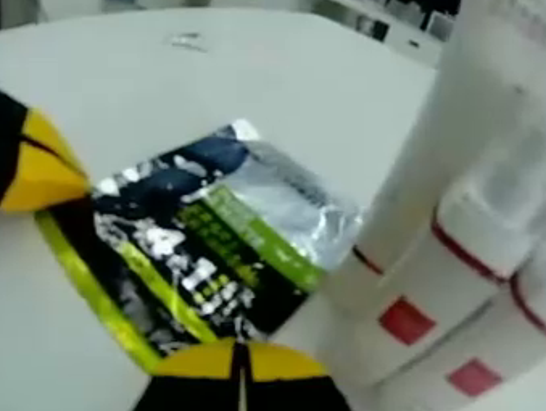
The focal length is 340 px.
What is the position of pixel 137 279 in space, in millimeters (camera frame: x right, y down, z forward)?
(-56, 31, 130)

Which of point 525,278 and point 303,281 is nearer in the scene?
point 525,278

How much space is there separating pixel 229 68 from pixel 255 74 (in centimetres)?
2.9

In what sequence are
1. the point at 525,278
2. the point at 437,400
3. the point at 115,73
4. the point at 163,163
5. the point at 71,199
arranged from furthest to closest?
1. the point at 115,73
2. the point at 163,163
3. the point at 71,199
4. the point at 437,400
5. the point at 525,278

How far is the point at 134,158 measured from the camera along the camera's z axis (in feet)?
0.614

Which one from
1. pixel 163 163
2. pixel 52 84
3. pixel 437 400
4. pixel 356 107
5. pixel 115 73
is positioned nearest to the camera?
pixel 437 400

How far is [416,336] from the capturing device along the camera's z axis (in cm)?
9.1

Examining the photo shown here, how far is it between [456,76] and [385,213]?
5.3cm

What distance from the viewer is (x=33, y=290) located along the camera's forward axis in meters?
0.110

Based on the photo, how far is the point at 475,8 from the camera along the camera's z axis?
0.074 metres

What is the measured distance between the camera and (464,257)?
74mm

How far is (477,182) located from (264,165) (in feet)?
0.508

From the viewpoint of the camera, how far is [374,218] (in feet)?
0.404

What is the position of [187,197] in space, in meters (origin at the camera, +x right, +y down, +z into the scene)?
(-0.045, -0.004, 0.172)

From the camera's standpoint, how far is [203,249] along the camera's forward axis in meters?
0.152

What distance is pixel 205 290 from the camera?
0.449ft

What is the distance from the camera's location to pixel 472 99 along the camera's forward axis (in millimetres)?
80

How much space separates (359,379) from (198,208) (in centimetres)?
11.2

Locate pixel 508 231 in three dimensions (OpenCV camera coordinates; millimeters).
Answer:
(57, 7, 67)

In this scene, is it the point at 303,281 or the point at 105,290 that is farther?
the point at 303,281

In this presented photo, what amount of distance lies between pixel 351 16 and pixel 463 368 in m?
3.618

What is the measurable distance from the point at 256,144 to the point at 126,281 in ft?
0.458

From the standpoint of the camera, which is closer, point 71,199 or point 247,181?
point 71,199
